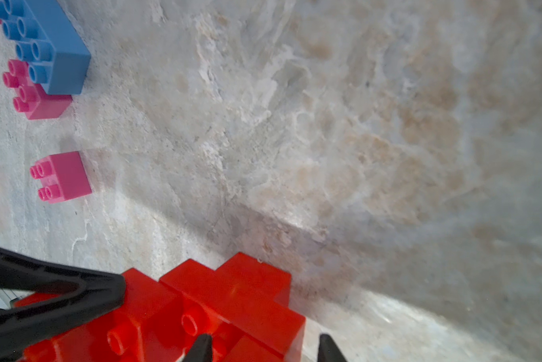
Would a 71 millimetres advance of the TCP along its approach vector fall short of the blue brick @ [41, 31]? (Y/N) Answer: Y
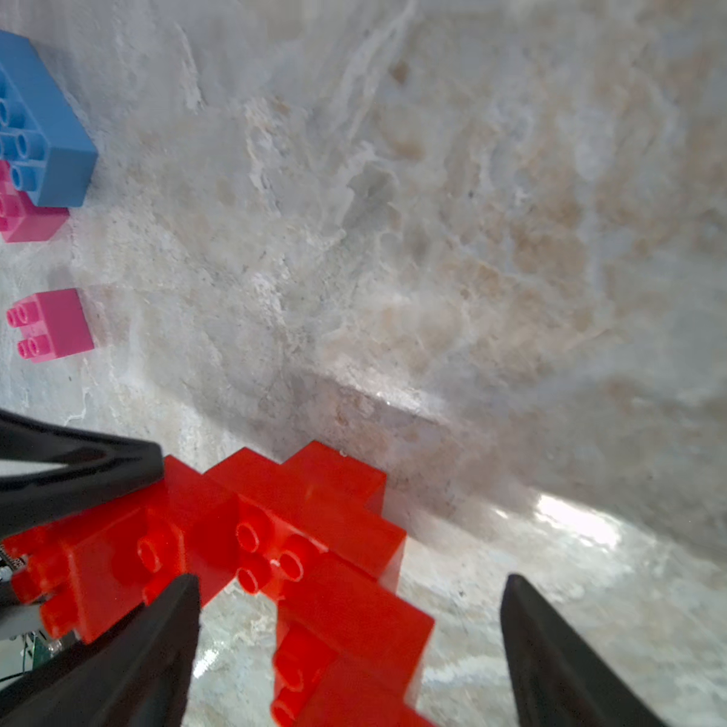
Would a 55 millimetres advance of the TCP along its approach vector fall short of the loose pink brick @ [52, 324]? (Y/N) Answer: Y
